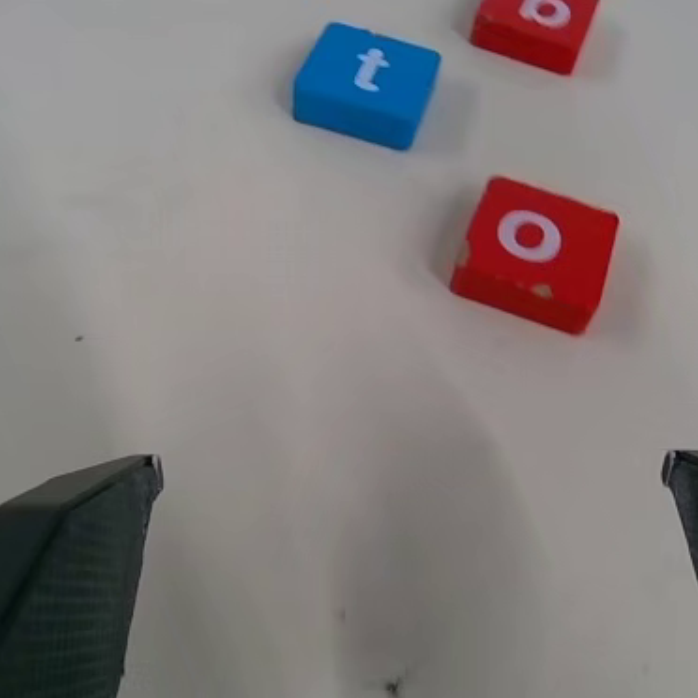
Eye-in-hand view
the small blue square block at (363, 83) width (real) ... 3.3 centimeters.
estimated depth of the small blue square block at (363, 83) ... 18.5 centimeters.
